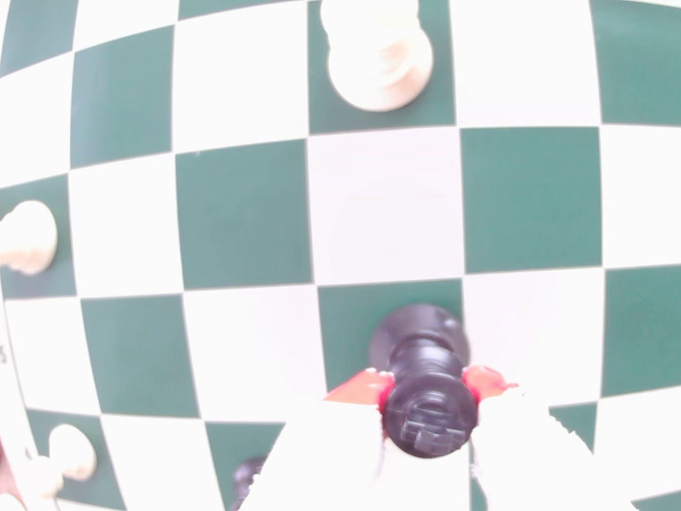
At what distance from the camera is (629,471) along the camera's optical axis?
145 millimetres

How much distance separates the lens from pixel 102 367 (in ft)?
0.52

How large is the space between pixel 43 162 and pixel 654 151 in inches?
7.00

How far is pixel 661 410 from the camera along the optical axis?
14.2 centimetres

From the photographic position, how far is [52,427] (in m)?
0.17

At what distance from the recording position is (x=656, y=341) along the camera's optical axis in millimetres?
140

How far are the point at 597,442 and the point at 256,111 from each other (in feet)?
0.43

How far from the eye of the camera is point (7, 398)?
0.17 m

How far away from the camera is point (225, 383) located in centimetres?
15.5

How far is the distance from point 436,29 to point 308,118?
40 mm

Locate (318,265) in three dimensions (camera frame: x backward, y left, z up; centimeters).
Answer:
(-14.8, 0.5, -0.2)

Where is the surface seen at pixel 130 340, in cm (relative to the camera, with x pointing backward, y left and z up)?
(-15.7, 6.2, -2.4)

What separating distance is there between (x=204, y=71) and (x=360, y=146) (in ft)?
0.16

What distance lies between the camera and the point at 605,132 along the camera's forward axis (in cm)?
13.5

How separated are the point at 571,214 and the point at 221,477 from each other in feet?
0.41

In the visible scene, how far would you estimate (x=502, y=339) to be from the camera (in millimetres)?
145

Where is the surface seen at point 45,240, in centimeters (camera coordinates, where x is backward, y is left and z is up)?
(-15.1, 9.0, 0.5)

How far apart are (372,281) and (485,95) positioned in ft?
0.18
